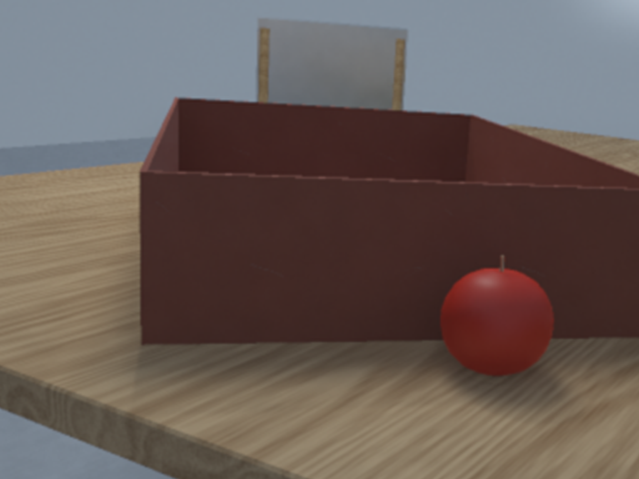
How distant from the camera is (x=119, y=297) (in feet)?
2.41

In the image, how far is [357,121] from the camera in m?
1.21

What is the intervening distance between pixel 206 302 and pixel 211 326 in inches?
0.69

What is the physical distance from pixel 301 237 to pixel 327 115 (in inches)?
23.74

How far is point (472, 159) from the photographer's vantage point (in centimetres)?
121.1

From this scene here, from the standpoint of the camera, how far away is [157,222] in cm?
61.3

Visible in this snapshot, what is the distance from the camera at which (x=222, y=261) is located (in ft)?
2.05

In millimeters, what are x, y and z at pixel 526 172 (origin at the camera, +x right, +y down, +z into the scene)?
(237, -78, 996)

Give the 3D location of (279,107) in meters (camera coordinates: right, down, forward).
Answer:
(-0.051, -0.175, 1.196)

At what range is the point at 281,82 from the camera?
100.07 inches

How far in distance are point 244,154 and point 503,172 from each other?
1.145 ft

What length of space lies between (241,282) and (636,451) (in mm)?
291

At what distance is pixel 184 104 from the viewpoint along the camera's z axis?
1183mm

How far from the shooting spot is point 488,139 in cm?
114.4

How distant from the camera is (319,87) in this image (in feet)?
8.37

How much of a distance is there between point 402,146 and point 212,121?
25.5 cm

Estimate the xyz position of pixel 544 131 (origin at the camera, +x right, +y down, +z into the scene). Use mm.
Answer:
(605, -295, 2332)
